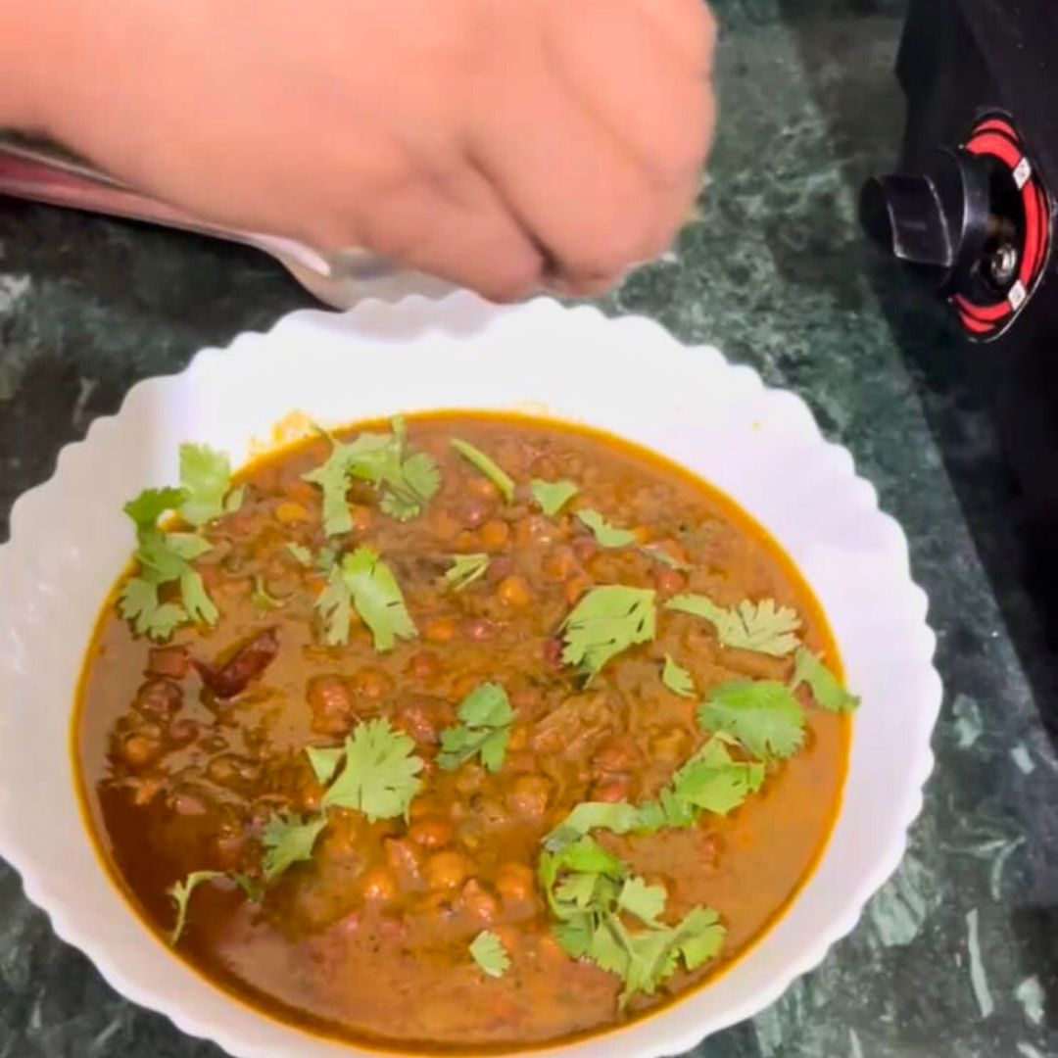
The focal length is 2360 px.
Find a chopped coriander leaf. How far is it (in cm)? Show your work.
Location: (607, 913)
Edge pixels: (538, 864), (698, 966)
Apparent span = √((698 - 538)² + (966 - 864)²) = 190 px
Physical span ≈ 4.1 cm
Distance = focal length · physical span / apparent span = 2360 · 4.1 / 190 = 50.9 cm
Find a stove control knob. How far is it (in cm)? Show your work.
Location: (933, 216)
Edge pixels: (894, 174), (976, 264)
Apparent span = √((976 - 894)² + (264 - 174)²) = 122 px
Physical span ≈ 2.7 cm
Distance = focal length · physical span / apparent span = 2360 · 2.7 / 122 = 52.2 cm
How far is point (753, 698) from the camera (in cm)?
54.2
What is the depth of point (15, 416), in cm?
61.2
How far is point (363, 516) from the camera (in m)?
0.588
